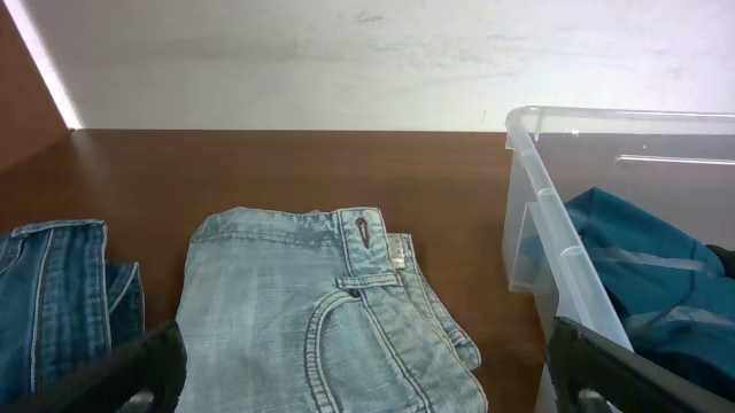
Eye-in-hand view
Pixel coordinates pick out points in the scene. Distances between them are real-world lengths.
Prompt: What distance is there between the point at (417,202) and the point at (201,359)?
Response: 288 millimeters

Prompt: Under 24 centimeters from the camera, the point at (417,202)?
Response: No

